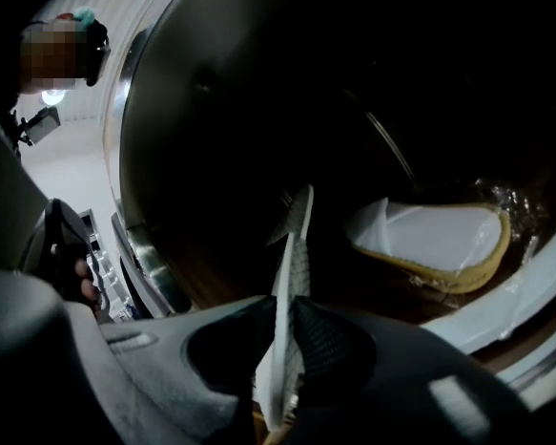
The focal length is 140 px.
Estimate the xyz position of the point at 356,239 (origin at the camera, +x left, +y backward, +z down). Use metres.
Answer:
(-0.120, -0.202, 0.025)

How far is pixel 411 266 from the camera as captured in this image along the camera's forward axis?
8.9cm

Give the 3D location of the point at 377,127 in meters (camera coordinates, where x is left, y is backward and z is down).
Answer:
(-0.262, -0.297, -0.258)

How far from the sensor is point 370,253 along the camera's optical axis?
151mm

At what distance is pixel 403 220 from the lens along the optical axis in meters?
0.14

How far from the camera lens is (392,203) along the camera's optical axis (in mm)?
174

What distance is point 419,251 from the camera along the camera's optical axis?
3.67 inches

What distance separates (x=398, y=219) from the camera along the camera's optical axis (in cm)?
14.5

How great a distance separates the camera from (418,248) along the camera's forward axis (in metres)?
0.10

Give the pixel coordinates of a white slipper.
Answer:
(295, 259)

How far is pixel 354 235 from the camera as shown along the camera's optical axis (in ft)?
0.70

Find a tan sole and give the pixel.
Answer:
(427, 237)
